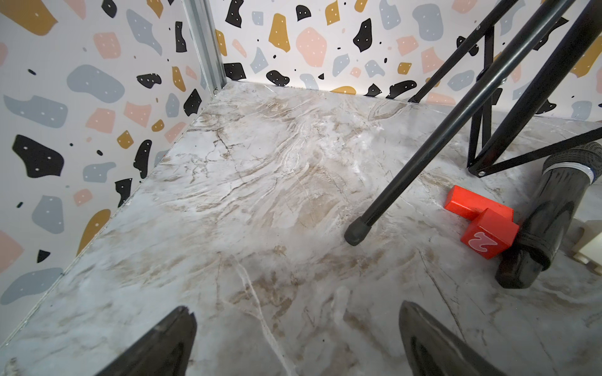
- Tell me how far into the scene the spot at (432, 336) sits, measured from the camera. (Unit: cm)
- Looks like 7.2cm.
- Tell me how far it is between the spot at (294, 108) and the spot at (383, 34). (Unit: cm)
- It's about 18.8cm.
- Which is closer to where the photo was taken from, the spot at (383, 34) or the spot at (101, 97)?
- It looks like the spot at (101, 97) is nearer.
